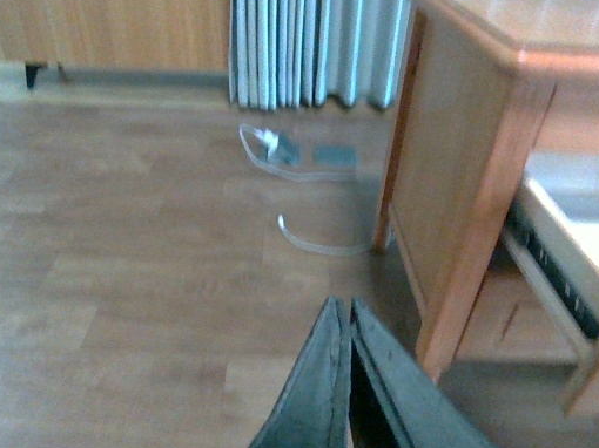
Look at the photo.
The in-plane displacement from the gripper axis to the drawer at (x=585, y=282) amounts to 22.3 cm to the right and 15.3 cm down.
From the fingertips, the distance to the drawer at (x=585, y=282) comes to 34.6 cm.
